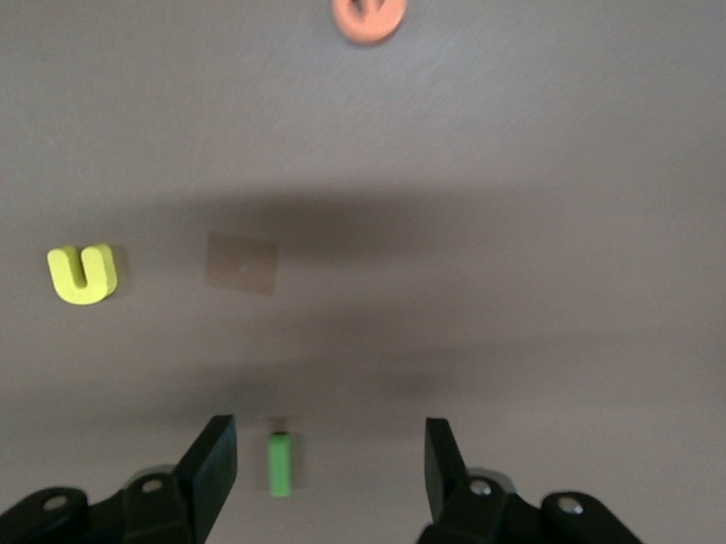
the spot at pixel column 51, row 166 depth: 19.0 centimetres
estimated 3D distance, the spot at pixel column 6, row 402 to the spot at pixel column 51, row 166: 11.5 centimetres
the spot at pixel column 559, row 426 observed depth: 21.8 centimetres
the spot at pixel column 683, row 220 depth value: 19.3 centimetres
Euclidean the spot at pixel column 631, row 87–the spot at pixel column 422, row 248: 10.2 centimetres
